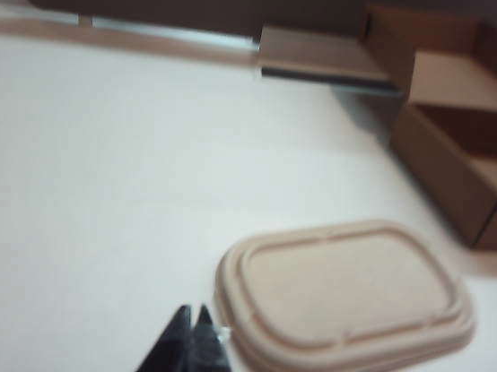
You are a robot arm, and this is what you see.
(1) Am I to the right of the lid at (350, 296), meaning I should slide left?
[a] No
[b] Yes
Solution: a
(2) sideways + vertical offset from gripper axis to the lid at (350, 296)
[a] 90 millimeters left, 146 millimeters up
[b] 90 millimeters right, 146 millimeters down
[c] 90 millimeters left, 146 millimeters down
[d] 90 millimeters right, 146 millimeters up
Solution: b
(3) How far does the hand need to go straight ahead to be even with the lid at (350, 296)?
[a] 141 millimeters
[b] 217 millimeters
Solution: a
